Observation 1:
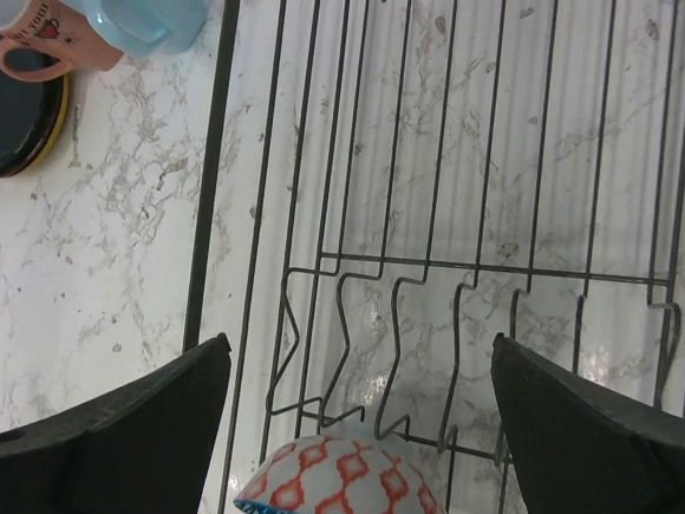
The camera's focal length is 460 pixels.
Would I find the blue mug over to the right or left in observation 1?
left
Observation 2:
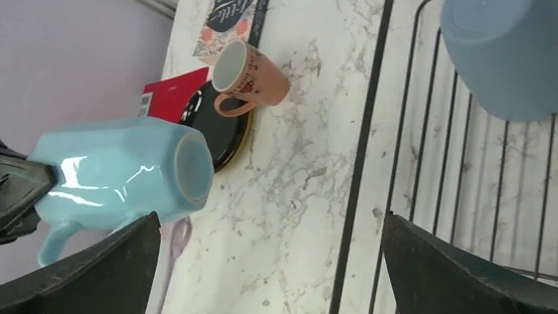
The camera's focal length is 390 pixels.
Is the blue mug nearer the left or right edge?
right
